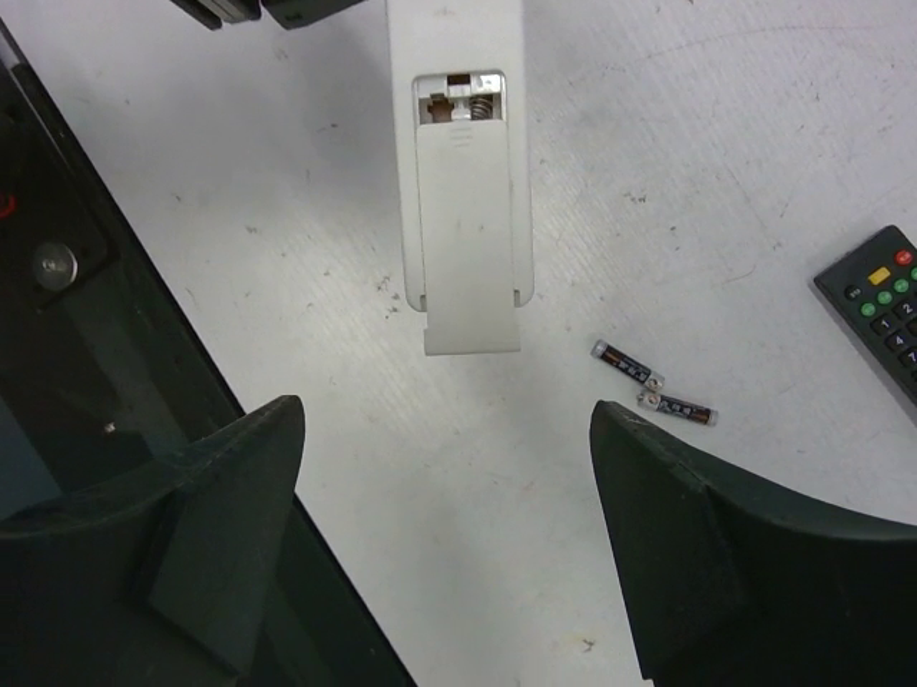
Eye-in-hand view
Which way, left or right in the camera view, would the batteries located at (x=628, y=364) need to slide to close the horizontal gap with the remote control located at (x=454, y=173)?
Left
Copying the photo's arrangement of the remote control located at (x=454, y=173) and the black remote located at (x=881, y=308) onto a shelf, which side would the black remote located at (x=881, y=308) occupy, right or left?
Right
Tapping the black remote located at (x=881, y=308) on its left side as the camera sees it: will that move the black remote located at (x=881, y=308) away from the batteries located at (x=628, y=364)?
Yes
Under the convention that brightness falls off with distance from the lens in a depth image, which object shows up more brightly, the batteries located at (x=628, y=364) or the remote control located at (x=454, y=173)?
The remote control
